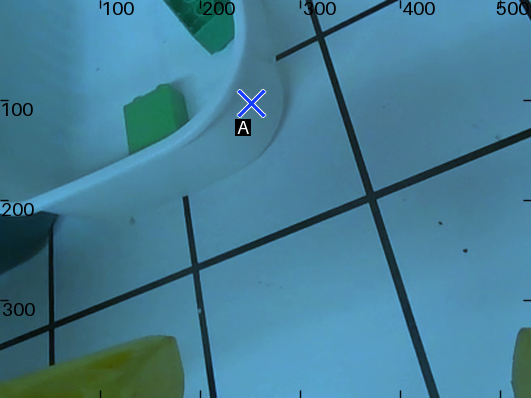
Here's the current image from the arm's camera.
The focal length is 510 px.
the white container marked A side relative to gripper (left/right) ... left
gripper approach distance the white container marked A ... 15 cm
